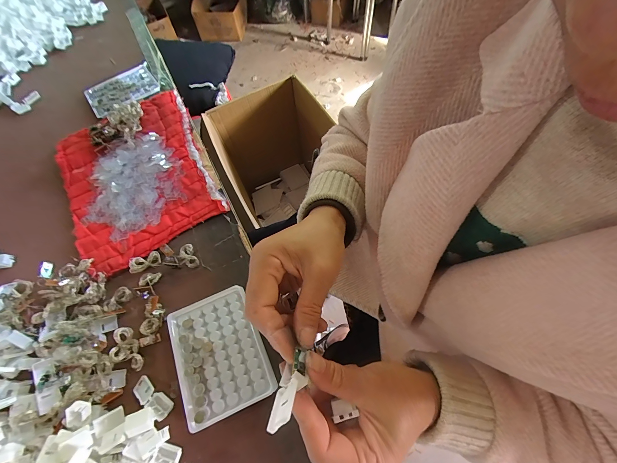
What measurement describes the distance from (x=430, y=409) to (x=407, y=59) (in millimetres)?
264

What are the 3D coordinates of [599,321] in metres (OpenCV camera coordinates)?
(0.169, 0.052, 0.156)

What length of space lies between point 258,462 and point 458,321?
0.254 metres

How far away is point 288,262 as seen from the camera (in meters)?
0.210

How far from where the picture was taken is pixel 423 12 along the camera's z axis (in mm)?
185

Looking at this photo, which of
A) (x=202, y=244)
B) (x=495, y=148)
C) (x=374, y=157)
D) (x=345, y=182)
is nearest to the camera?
(x=495, y=148)

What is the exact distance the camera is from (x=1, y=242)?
411mm

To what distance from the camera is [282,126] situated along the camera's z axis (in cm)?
102.2

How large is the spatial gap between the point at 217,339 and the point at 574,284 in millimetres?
322

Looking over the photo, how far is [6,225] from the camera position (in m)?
0.420

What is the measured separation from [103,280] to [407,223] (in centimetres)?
39.7

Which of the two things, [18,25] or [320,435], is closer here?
[320,435]

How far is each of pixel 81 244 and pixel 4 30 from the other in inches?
24.07

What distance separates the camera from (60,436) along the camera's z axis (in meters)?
0.270

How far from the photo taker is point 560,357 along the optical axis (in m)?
0.173

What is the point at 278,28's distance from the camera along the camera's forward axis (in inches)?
72.57

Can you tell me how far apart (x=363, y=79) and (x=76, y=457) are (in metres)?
1.813

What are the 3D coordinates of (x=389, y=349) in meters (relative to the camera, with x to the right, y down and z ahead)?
(0.121, 0.176, 0.401)

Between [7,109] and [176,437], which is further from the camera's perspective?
[7,109]

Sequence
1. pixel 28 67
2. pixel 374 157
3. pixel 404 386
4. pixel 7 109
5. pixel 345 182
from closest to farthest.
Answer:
1. pixel 404 386
2. pixel 374 157
3. pixel 345 182
4. pixel 7 109
5. pixel 28 67

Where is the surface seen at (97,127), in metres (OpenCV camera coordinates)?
(-0.365, -0.179, 0.462)

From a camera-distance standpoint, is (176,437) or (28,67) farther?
(28,67)

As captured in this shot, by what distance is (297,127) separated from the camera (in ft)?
3.481
